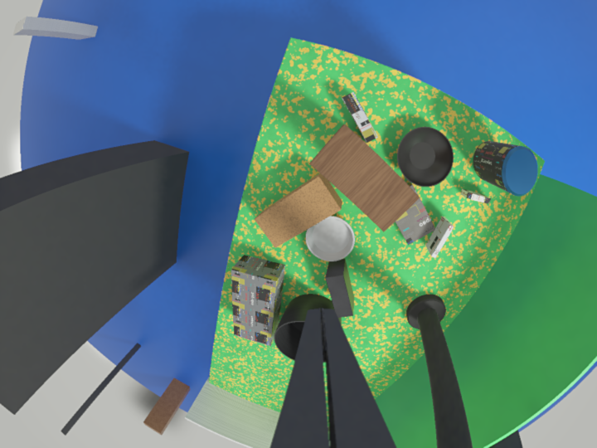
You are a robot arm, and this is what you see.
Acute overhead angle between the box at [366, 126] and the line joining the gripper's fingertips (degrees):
61 deg
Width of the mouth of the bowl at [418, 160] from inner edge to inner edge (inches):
3.8 inches
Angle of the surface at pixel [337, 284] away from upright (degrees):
90 deg
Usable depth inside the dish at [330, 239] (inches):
0.5 inches
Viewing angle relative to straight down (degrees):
25 deg
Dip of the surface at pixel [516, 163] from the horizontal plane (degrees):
0 deg
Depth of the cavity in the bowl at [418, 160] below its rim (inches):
0.9 inches
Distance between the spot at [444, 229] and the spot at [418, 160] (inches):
5.0 inches
